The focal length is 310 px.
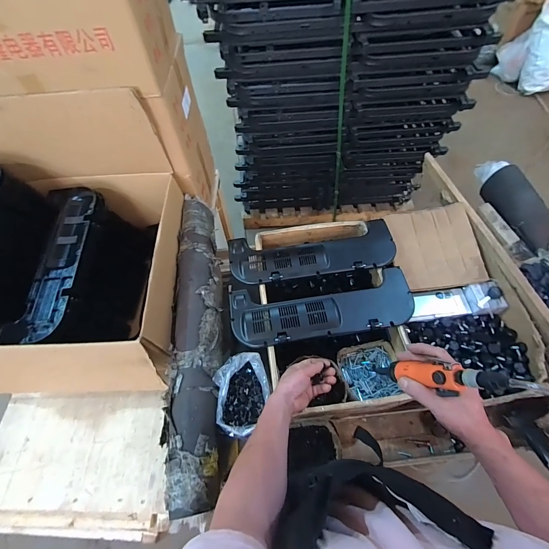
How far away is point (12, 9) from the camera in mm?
592

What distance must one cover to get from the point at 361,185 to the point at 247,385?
159.7 centimetres

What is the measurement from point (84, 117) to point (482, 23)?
1.41 metres

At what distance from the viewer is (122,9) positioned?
1.997 feet

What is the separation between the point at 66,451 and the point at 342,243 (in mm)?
984

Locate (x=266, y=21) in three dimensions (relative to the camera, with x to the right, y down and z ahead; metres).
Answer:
(-0.028, -0.894, 1.079)

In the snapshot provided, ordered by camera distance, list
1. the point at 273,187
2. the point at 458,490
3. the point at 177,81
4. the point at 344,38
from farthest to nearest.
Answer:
the point at 273,187 → the point at 458,490 → the point at 344,38 → the point at 177,81

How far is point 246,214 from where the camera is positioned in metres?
1.98

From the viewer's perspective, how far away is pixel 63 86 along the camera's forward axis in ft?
2.38

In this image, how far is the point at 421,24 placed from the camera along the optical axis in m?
1.15

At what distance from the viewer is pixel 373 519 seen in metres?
0.34

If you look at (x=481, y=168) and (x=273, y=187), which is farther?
(x=273, y=187)

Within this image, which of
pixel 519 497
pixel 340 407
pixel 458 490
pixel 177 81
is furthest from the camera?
pixel 458 490

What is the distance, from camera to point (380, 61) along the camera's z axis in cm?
123.8

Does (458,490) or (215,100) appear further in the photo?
(215,100)

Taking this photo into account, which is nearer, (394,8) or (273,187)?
(394,8)

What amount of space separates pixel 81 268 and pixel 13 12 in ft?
1.82

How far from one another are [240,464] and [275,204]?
1712 mm

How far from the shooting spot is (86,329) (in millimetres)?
849

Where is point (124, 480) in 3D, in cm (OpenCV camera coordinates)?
(-39.7, 54.5, 80.9)

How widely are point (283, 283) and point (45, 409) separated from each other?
0.80 m

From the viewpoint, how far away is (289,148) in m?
1.57

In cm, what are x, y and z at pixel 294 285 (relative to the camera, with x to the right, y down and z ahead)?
(6.4, 3.5, 98.4)
